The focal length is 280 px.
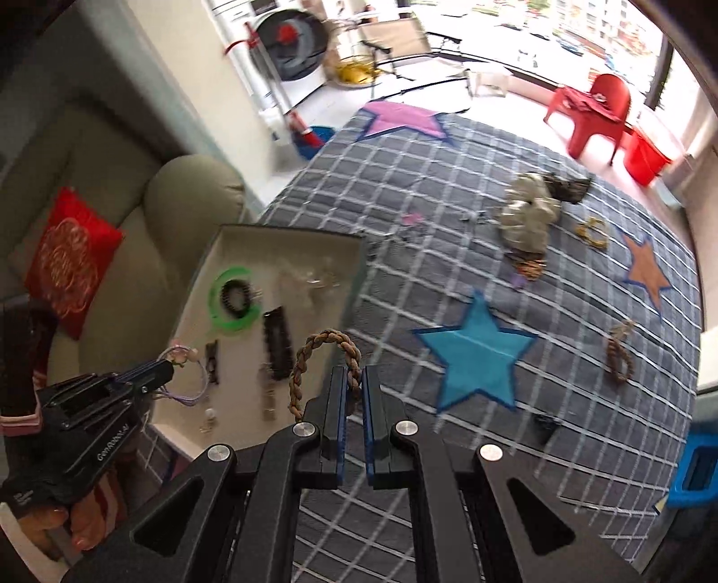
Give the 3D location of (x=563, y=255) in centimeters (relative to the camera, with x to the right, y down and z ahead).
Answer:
(27.0, -6.5, 27.1)

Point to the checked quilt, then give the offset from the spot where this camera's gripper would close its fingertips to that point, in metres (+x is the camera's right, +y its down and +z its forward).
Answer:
[448, 188], offset (0.130, -0.196, 0.204)

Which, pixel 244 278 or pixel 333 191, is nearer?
pixel 244 278

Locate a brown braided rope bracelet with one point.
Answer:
(315,354)

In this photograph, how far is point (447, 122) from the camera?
38.8cm

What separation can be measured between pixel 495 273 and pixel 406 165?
20.3cm

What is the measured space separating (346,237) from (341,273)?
40mm

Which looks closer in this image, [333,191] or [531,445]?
[531,445]

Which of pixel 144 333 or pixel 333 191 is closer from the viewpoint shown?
pixel 333 191

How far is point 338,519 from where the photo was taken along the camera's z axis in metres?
0.22

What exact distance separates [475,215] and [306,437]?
0.33 m

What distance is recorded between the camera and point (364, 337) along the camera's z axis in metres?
0.28

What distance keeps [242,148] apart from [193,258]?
731 mm

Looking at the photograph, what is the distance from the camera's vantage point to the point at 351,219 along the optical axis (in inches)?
13.37

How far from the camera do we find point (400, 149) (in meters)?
0.38

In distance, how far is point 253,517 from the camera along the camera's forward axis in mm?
40

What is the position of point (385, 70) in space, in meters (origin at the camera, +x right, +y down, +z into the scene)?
(0.173, -1.207, 1.024)

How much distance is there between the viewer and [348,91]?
1.42 meters

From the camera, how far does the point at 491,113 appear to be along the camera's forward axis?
3.777 ft
